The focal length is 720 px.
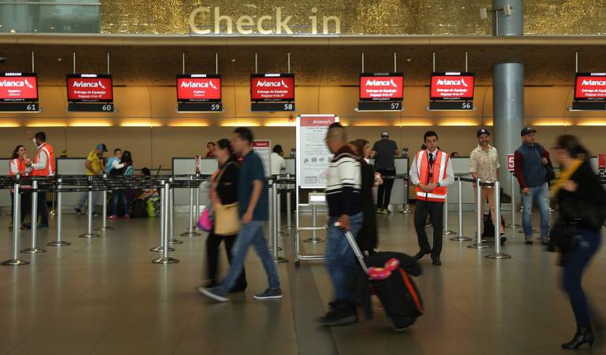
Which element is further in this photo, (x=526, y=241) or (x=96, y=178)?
(x=96, y=178)

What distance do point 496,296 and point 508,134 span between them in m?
10.5

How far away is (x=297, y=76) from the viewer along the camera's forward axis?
65.9 ft

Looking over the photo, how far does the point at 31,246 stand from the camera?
1025 cm

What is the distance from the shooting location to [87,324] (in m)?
5.74

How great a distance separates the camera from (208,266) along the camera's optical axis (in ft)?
23.6

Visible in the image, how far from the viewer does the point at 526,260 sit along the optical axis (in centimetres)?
920

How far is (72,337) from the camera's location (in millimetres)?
5324

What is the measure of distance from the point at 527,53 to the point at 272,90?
229 inches

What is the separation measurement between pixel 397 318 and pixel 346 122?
16501mm

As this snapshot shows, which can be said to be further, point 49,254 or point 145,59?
point 145,59

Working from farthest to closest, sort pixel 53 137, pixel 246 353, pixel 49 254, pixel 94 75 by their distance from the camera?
1. pixel 53 137
2. pixel 94 75
3. pixel 49 254
4. pixel 246 353

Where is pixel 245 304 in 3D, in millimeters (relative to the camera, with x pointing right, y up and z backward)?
(-523, -1161, -6590)

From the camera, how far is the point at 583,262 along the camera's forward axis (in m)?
4.98

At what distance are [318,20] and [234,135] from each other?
9.50m

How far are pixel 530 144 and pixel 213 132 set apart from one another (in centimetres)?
1223

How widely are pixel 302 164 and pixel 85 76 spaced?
28.7 ft

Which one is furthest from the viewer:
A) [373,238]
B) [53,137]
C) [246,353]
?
[53,137]

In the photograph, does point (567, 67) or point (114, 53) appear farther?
point (567, 67)

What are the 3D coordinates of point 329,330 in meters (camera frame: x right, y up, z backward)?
(0.20, -1.19, -5.55)

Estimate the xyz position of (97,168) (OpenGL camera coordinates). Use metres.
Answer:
(-4.90, 0.22, -17.12)

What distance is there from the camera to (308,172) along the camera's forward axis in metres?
9.38

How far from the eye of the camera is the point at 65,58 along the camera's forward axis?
1664 centimetres
